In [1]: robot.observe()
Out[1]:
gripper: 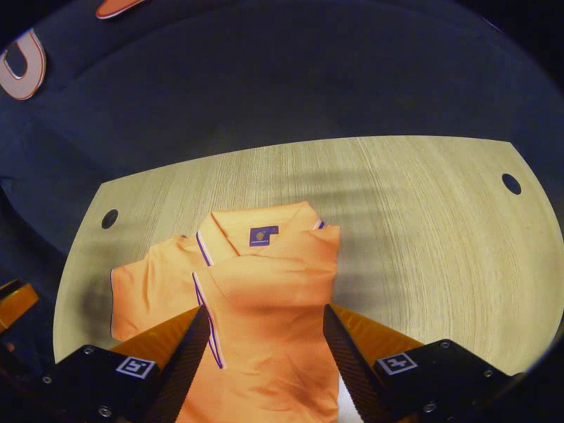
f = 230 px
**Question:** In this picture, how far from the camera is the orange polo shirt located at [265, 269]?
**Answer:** Close to 0.273 m.

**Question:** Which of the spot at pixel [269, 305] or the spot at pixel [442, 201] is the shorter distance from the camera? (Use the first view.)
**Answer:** The spot at pixel [269, 305] sits closer.

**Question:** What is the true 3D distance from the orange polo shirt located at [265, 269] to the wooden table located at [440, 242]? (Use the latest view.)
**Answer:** Somewhere around 0.244 m.

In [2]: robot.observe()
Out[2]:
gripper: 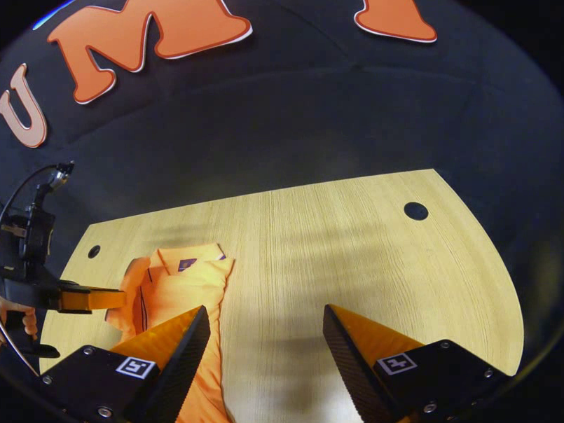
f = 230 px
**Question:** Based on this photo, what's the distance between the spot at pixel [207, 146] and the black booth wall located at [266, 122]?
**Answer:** approx 0.132 m

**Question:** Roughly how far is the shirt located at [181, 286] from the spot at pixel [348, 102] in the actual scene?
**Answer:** I'd say 0.488 m.

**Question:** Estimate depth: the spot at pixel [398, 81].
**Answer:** 0.303 m or so.

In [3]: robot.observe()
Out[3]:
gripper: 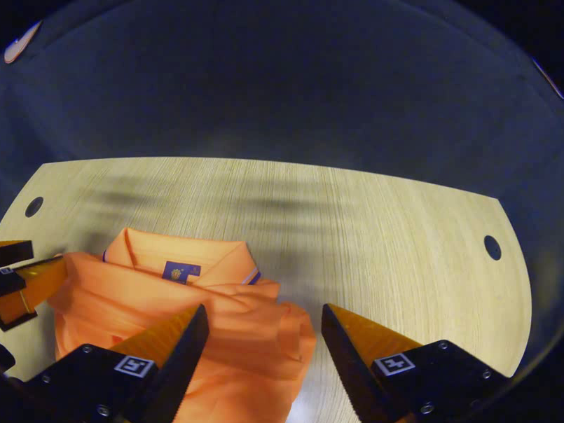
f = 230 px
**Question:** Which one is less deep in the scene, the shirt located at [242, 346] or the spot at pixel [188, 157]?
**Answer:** Pretty sure it's the shirt located at [242, 346].

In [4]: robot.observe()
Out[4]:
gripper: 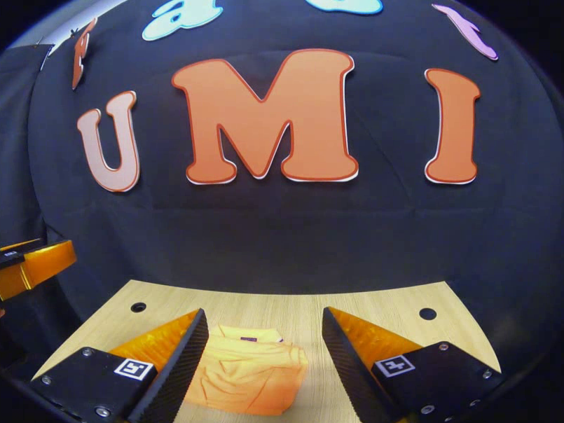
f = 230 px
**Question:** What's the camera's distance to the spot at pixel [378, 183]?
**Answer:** That's 0.456 m.

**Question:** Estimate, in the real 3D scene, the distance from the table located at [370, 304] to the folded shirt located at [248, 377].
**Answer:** Somewhere around 0.399 m.

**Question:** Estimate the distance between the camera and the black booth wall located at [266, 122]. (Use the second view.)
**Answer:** 0.387 m.

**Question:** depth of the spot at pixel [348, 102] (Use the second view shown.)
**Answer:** Its depth is about 0.351 m.

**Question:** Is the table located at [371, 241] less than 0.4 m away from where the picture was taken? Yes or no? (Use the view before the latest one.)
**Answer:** Yes.

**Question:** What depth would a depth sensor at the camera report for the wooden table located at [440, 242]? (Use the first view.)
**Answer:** Depth: 0.254 m.

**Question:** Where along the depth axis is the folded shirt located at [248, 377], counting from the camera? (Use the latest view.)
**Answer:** Roughly 0.336 m from the viewpoint.

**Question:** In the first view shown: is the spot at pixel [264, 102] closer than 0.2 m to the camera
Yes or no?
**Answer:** No.

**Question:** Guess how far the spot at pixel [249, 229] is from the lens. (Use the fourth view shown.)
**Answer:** The spot at pixel [249, 229] sits about 0.544 m away.

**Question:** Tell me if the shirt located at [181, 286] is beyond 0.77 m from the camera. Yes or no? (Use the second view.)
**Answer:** No.

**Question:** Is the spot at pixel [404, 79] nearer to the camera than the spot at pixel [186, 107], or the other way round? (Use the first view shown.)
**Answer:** the spot at pixel [404, 79]

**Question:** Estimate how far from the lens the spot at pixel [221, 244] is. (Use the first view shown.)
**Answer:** Looks like 0.309 m.

